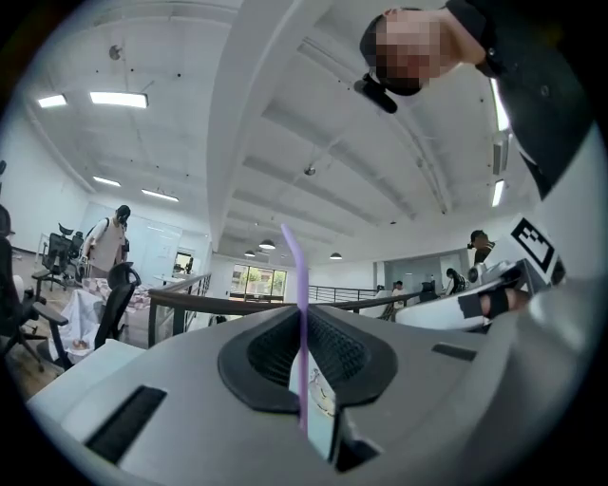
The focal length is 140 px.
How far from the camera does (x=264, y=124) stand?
7.253 feet

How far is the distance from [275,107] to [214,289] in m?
7.227

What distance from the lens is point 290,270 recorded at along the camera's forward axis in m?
7.148

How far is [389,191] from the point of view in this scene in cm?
364.2

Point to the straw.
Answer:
(302,280)

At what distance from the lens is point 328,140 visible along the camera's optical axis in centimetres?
241.9

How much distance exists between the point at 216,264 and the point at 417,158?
319.20 inches

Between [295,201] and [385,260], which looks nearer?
[295,201]

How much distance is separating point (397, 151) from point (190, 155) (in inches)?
188.67

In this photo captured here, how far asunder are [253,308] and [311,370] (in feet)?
1.517

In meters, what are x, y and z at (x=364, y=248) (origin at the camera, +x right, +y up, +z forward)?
(2.783, -0.389, 6.205)

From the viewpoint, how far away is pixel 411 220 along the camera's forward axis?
189.62 inches

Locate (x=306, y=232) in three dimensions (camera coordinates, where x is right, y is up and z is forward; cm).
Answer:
(15.1, 36.5, 676.9)

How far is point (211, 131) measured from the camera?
841 millimetres

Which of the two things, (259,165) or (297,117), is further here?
(259,165)

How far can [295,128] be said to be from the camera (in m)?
2.108

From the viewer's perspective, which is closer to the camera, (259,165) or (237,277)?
(259,165)

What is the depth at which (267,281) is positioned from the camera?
695.3 cm
